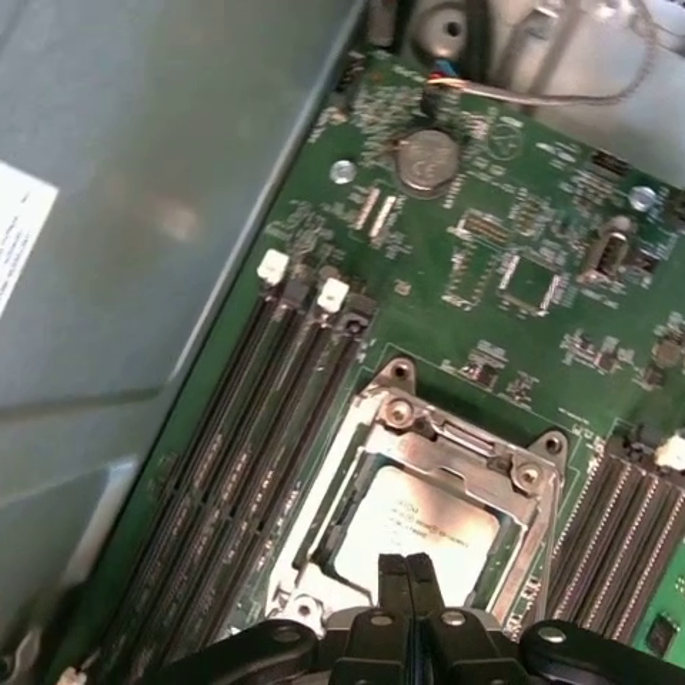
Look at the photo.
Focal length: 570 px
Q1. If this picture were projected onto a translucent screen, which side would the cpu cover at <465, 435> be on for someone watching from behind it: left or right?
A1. Left

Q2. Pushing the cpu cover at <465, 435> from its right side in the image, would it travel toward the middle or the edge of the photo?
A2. The middle

